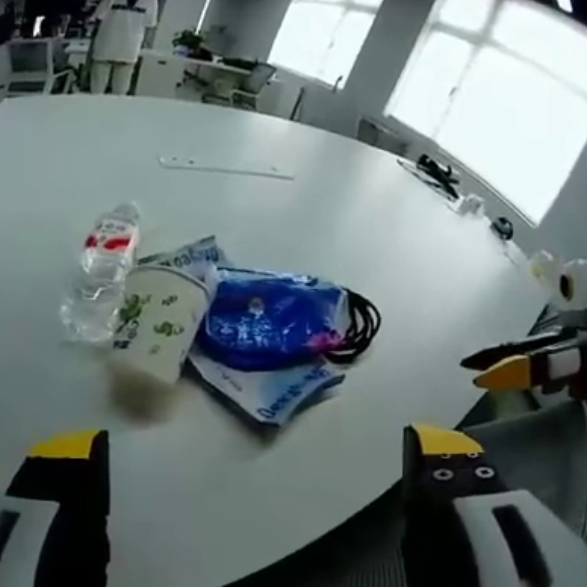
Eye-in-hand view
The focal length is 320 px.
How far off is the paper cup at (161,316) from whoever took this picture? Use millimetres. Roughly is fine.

Around 213 mm.

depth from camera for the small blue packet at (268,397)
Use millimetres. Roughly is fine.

Around 255 mm.

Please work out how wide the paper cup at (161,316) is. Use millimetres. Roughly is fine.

Around 58 mm.

